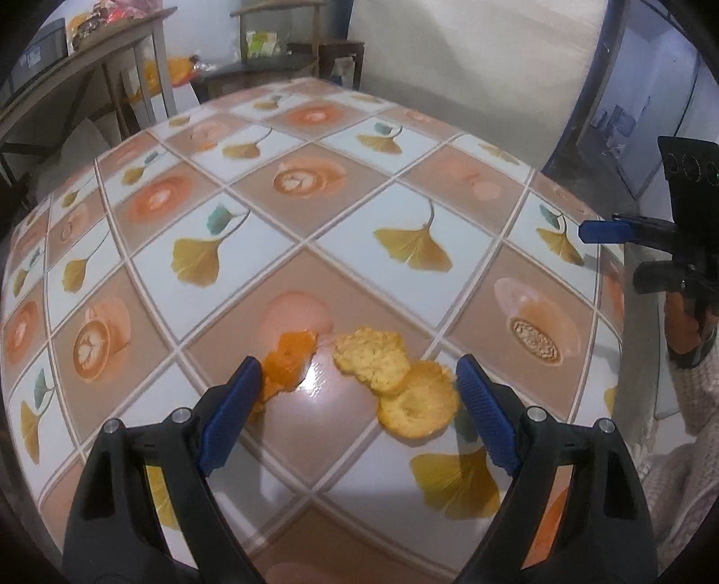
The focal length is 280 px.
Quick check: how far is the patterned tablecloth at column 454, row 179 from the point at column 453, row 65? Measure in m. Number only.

1.420

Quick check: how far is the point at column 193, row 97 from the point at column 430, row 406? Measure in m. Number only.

1.755

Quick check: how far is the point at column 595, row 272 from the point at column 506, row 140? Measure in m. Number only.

1.376

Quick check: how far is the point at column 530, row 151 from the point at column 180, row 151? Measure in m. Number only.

1.515

